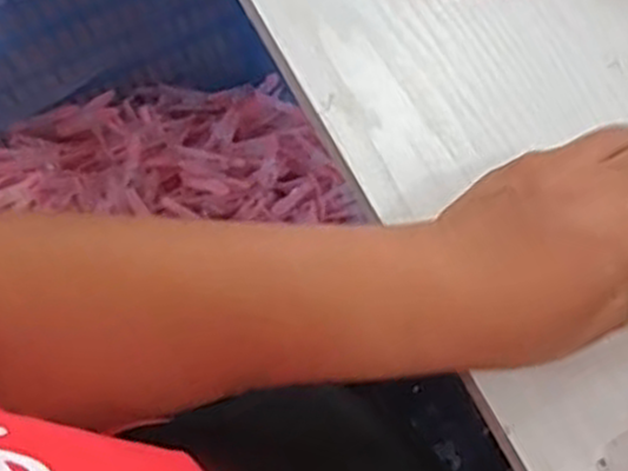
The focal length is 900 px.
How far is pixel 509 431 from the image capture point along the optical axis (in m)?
0.362

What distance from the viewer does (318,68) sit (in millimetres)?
433

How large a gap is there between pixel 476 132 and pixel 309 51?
90 mm

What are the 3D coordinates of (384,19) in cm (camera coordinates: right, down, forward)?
(3.7, -10.4, 44.0)

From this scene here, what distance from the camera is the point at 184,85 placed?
46.61 inches

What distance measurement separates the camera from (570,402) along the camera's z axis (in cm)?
36.4

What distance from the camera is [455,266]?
0.324 metres

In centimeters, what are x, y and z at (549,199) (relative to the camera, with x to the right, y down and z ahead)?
(8.6, -1.3, 31.5)

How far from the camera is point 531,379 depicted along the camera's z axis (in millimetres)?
370

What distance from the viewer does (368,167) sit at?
0.413 m

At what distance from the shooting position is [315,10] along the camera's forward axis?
1.461ft

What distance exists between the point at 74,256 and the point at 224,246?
5.5 cm

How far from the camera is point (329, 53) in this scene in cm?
43.5

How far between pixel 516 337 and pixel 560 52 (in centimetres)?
16.9

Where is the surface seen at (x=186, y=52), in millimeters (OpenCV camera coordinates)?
(-148, -222, 1144)
